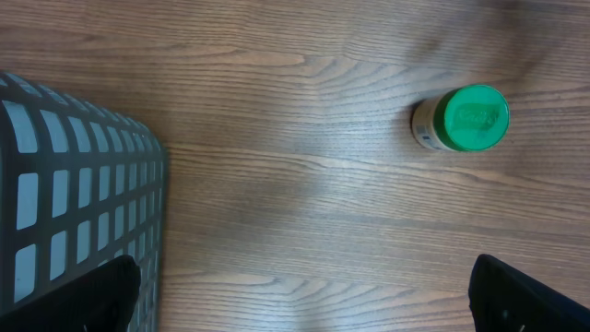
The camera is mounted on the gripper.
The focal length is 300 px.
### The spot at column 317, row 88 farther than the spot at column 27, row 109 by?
Around 226 millimetres, I think.

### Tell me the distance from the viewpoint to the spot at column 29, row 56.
371 millimetres from the camera.

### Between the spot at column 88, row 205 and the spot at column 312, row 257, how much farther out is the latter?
195 millimetres behind.

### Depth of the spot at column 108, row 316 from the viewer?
82 millimetres, roughly.

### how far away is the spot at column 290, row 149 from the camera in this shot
Roughly 380 millimetres from the viewpoint.

